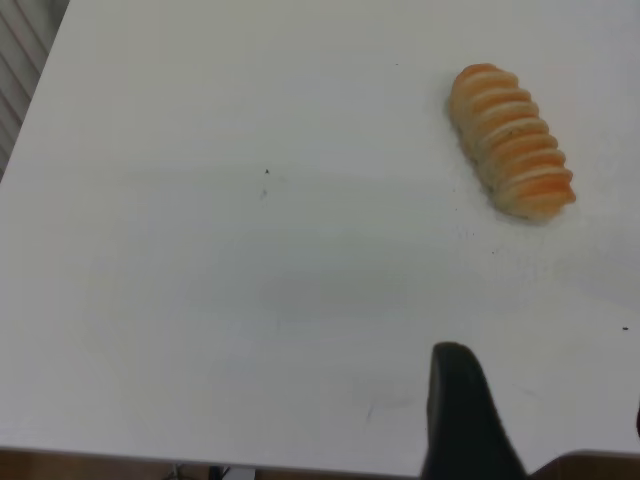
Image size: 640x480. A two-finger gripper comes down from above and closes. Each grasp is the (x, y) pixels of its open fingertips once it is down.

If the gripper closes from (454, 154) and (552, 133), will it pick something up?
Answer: Yes

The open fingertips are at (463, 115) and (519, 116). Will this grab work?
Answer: No

